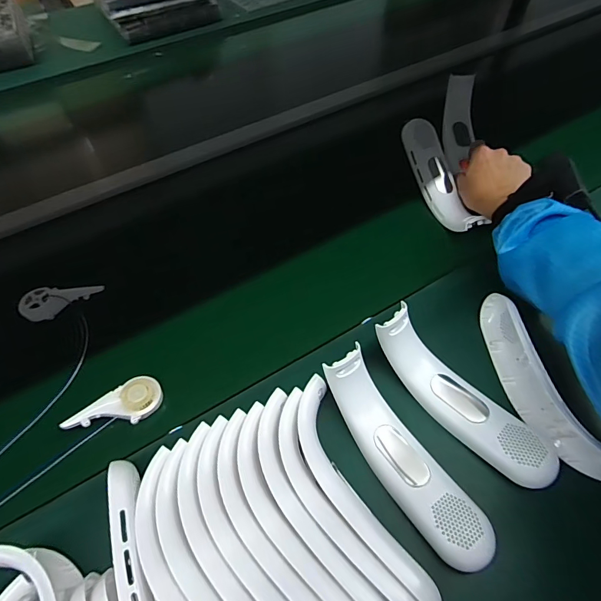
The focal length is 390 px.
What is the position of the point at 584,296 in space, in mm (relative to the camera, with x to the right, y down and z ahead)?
(236, -3, 325)

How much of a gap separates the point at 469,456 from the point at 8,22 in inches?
47.22

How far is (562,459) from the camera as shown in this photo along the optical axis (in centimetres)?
36.1

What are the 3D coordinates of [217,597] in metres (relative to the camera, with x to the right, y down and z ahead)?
(-0.058, 0.209, 0.275)

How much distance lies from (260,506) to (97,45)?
1.049 m

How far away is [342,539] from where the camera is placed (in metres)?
0.293

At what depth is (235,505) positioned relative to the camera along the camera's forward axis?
312 millimetres

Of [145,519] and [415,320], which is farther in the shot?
[415,320]

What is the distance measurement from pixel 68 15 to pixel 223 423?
4.021 ft

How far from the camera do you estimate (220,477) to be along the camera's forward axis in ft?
1.070

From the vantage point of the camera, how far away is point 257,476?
32.5 centimetres

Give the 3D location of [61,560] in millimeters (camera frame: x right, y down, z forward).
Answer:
(-203, 221, 332)

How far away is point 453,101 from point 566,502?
1.986 feet

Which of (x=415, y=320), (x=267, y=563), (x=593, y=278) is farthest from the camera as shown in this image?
(x=415, y=320)

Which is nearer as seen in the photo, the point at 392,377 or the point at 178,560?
the point at 178,560

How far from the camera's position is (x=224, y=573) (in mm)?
283

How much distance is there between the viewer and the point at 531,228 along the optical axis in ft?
1.333

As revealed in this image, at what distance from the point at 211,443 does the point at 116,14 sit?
3.339ft

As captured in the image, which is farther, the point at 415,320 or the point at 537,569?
the point at 415,320

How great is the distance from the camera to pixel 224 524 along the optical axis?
303 mm

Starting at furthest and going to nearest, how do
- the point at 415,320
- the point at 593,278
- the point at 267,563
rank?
the point at 415,320, the point at 593,278, the point at 267,563

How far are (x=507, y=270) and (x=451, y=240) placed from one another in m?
0.144

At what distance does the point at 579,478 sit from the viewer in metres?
0.353
